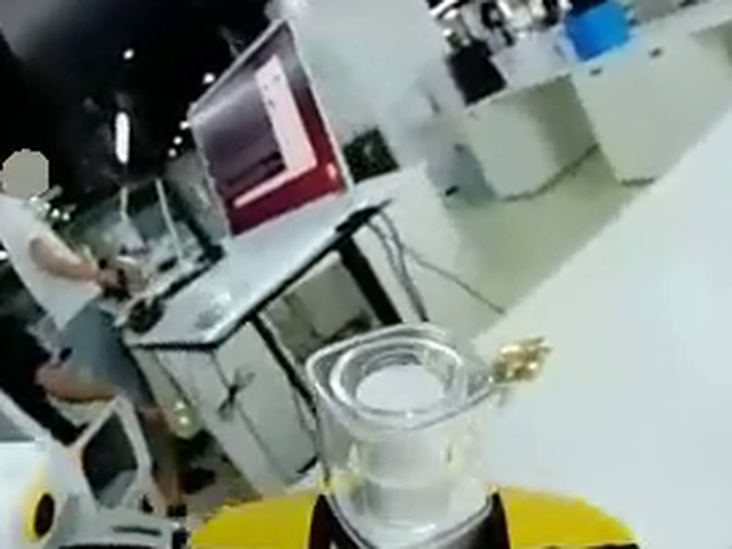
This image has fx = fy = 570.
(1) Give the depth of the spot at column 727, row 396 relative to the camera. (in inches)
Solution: That's 13.0 inches.
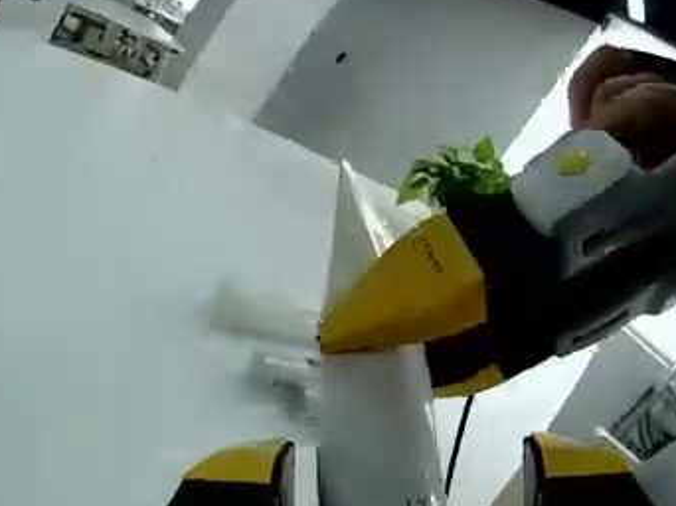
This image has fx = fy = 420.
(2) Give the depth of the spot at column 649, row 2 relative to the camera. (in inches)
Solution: That's 74.4 inches.
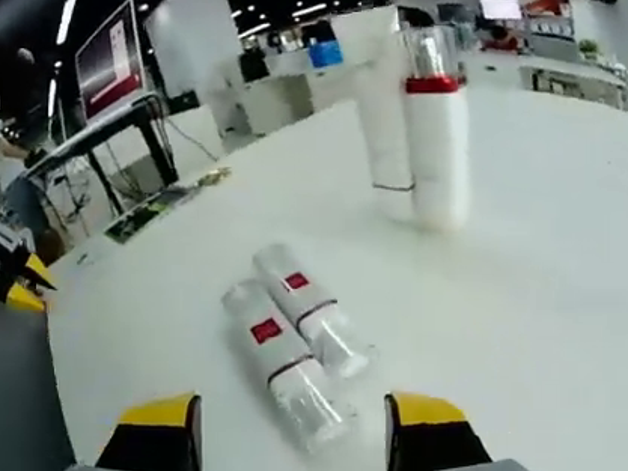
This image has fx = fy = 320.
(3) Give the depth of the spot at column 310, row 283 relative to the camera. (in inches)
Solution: That's 7.5 inches.
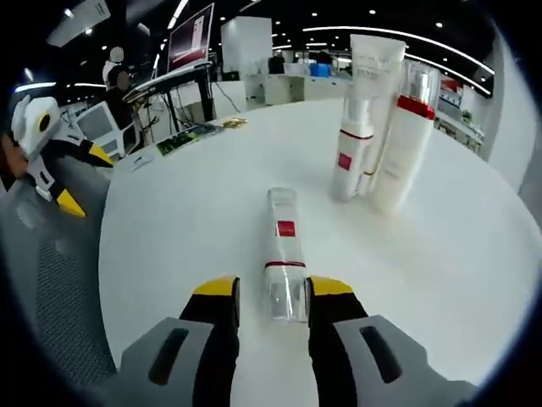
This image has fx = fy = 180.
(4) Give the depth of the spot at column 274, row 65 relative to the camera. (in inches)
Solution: That's 107.6 inches.
